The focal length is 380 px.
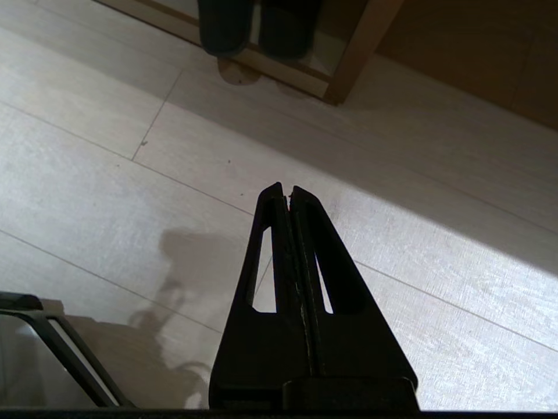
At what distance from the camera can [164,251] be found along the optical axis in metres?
0.615

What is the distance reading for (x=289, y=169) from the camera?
2.200 feet

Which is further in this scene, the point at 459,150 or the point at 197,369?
the point at 459,150

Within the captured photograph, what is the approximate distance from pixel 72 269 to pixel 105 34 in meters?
0.434

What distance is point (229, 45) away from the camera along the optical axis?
1.977 ft

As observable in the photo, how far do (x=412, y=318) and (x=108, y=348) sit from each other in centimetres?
49.9

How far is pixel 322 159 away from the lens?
2.236 feet

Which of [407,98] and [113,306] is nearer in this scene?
[113,306]

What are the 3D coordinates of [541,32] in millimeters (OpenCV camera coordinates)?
(531, -359, 784)

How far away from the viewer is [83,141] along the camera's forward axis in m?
0.636

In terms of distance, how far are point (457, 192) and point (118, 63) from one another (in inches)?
26.16

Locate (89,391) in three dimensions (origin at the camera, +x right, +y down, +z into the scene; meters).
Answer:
(-0.182, 0.174, 0.347)

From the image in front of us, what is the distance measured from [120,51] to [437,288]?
0.710m

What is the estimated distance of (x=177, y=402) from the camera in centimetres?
56.8

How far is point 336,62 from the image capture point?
63.5 cm

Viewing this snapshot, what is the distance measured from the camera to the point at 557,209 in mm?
714

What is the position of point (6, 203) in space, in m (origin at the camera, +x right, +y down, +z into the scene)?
(-0.456, -0.010, 0.598)

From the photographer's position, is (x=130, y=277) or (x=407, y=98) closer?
(x=130, y=277)

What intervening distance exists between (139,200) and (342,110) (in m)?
0.401

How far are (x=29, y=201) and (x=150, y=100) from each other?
270 millimetres

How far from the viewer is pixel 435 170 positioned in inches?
27.66
